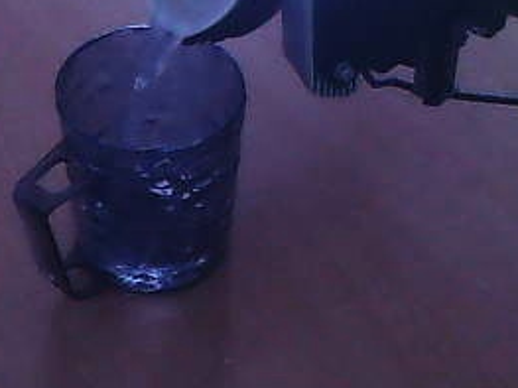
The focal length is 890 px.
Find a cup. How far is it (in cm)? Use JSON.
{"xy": [134, 197], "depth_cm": 35.9}
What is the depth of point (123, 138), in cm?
39.6
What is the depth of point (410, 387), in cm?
38.7
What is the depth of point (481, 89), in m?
0.530
